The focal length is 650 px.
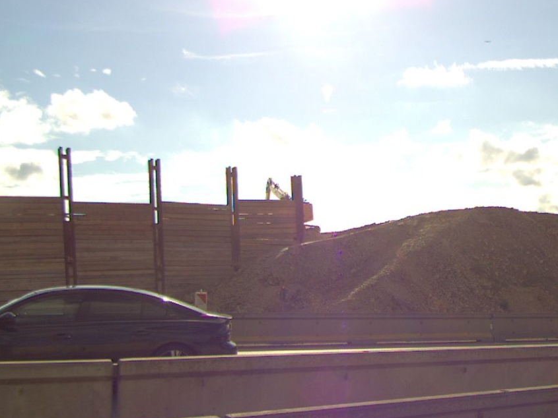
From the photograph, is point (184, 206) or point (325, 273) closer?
point (325, 273)

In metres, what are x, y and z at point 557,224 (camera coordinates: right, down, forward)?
(14.10, 0.71, 31.88)

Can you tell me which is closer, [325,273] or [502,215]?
[325,273]

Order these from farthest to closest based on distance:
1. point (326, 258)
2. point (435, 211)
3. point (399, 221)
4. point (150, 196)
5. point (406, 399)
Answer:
point (435, 211)
point (399, 221)
point (150, 196)
point (326, 258)
point (406, 399)

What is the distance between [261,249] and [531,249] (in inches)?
470

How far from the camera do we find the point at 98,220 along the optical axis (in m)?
24.5

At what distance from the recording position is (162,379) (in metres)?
5.91

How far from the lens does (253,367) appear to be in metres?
6.14

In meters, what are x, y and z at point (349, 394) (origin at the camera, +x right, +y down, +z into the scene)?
(0.73, 1.85, 6.55)

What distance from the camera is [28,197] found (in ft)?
76.8

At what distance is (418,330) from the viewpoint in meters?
17.2

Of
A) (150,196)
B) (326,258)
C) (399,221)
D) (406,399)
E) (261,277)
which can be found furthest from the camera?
(399,221)

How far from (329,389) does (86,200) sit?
1943 cm

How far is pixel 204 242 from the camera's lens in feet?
85.8

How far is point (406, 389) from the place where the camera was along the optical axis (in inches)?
266

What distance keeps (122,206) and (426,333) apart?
12.8 m

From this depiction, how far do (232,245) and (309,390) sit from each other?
67.5 feet

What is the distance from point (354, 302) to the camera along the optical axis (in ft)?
67.7

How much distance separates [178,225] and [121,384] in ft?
66.2

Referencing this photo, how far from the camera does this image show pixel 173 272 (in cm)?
2542

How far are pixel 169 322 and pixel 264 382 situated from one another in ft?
9.53

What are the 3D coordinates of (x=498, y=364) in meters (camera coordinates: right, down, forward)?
(2.55, 1.73, 7.23)
